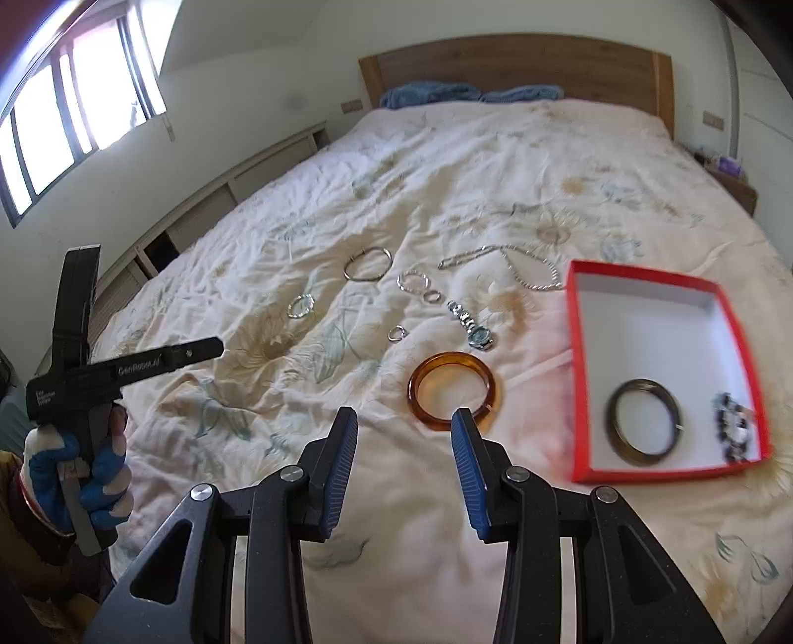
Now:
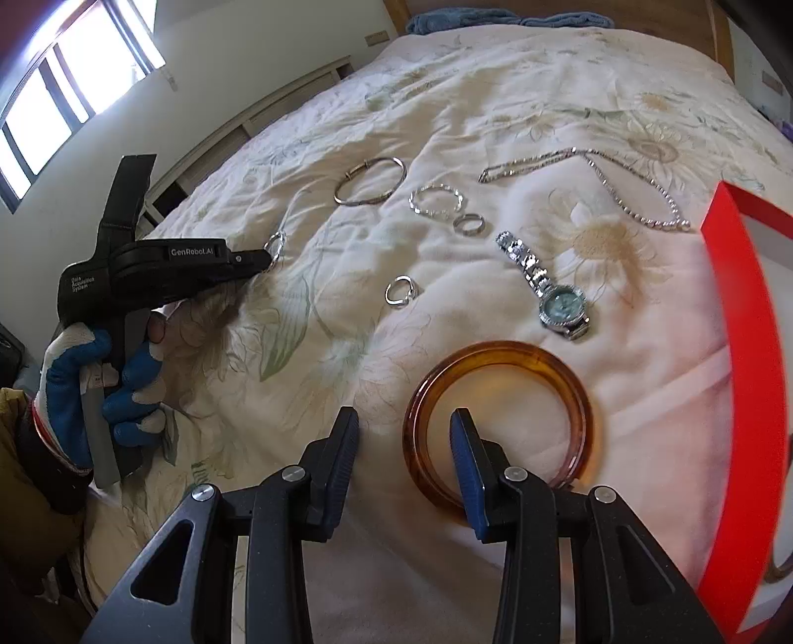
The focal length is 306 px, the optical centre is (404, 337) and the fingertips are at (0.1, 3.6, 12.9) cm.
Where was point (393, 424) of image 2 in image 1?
[401, 392]
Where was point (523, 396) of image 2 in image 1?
[462, 377]
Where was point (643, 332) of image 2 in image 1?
[522, 344]
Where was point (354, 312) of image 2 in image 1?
[371, 345]
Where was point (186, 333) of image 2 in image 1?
[240, 358]
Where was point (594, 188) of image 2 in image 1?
[503, 272]
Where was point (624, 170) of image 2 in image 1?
[526, 256]
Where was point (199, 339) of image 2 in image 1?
[251, 363]
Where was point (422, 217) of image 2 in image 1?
[405, 292]
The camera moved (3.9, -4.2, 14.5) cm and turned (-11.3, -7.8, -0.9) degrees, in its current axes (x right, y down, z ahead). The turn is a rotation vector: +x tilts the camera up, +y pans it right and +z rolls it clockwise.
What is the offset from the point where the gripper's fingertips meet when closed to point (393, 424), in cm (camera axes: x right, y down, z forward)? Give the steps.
Same point in image 1: (401, 392)
Lens distortion: small
Without the rotation = (401, 392) rotated by (11.3, 7.8, 0.9) degrees = (442, 331)
Parallax in y = 331 - 424 = -93 px
Pixels from centre = 331 - 337 = -6 px
Depth = (focal length * move down - pixels from centre * move ahead) / parallax = (306 * (-4.2) - (-6) * 14.5) / (-93) = (-1285.2 - (-87)) / (-93) = -1198.2 / (-93) = 12.9 cm
Right of the camera = (x - centre x) * depth / focal length = (393 - 404) * 12.9 / 306 = -0.5 cm
Down from the camera = (y - centre y) * depth / focal length = (424 - 337) * 12.9 / 306 = 3.7 cm
Offset = (right, down, depth) - fingertips = (-0.5, 3.7, 12.9) - (0.1, 3.6, 12.9) = (-0.6, 0.1, 0.0) cm
Between the fingers? yes
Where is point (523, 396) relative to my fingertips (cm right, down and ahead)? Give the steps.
Same point in image 1: (462, 377)
Lens distortion: small
Without the rotation = (462, 377) rotated by (11.3, 7.8, 0.9) degrees = (506, 318)
Parallax in y = 318 - 396 = -78 px
Pixels from centre = 318 - 337 = -19 px
Depth = (focal length * move down - pixels from centre * move ahead) / parallax = (306 * (-4.2) - (-19) * 14.5) / (-78) = (-1285.2 - (-275.5)) / (-78) = -1009.7 / (-78) = 12.9 cm
Right of the camera: about 5.4 cm
Down from the camera: about 2.7 cm
Offset = (right, down, depth) - fingertips = (5.4, 2.7, 12.9) - (0.1, 3.6, 12.9) = (5.3, -0.9, 0.0) cm
Between the fingers? no
